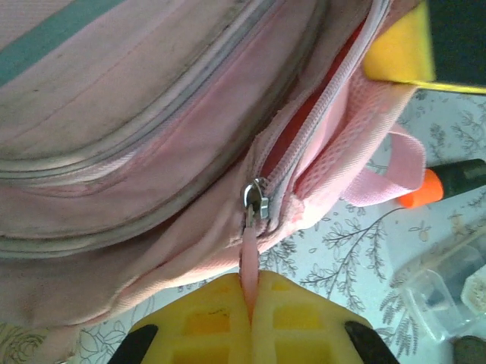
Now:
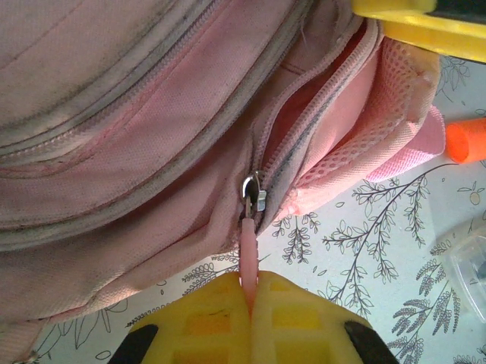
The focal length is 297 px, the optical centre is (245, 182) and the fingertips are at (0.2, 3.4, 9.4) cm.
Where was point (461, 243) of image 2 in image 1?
[414, 276]
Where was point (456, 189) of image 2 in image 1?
[408, 229]
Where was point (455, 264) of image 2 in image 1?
[410, 294]
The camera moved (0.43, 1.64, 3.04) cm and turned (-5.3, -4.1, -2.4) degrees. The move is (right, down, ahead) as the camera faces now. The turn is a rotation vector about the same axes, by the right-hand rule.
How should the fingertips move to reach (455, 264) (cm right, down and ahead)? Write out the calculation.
Match in image 1: (410, 294)
Lens distortion: small
Corrected for the turn = (410, 294) rotated by (5.3, 4.1, 2.4) degrees = (429, 275)
Shift in x = 429 - 455 = -26 px
Pixels from centre = 429 - 245 = 184 px
Depth = (focal length * move right - pixels from centre * move ahead) / shift = (297 * 0.43 - 184 * 3.04) / (-26) = (127.71 - 559.36) / (-26) = -431.65 / (-26) = 16.6 cm
Right of the camera ~ 11.9 cm
Down from the camera ~ 4.6 cm
Offset = (right, down, depth) - fingertips = (11.9, 4.6, 16.6) - (0.2, 3.4, 9.4) = (11.7, 1.2, 7.2) cm
If I closed now, would that point be between the fingertips? no
